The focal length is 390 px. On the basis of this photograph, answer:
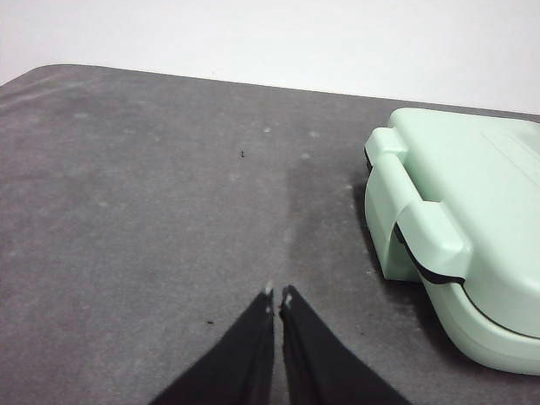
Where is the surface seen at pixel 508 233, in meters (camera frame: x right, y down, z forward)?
(0.132, 0.017, 0.217)

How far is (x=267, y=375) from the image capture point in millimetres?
104

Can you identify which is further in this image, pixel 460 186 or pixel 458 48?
pixel 458 48

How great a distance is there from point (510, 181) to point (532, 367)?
0.396 ft

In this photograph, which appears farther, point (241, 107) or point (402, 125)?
point (241, 107)

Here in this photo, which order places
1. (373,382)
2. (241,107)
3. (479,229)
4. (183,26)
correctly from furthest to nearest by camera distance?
(183,26), (241,107), (479,229), (373,382)

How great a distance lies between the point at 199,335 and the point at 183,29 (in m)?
0.54

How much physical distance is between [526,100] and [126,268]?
74.7 centimetres

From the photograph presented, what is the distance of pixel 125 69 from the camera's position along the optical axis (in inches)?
26.71

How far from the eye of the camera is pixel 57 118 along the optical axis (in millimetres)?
485

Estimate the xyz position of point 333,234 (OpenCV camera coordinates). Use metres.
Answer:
(0.056, 0.028, 0.345)

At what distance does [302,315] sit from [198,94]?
565 millimetres

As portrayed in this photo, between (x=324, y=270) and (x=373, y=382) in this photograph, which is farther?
(x=324, y=270)

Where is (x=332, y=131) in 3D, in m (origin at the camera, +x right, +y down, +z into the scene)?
(0.087, -0.099, 0.546)

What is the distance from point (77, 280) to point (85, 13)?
515 mm

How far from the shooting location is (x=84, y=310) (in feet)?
0.83

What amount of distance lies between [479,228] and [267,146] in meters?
0.30

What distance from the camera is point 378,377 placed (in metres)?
0.07

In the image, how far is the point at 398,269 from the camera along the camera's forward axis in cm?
29.0

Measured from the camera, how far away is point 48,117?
0.48 metres

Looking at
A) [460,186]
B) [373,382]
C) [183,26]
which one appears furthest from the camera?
[183,26]

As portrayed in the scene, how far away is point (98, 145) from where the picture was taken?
17.28 inches

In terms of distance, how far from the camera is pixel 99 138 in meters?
0.45
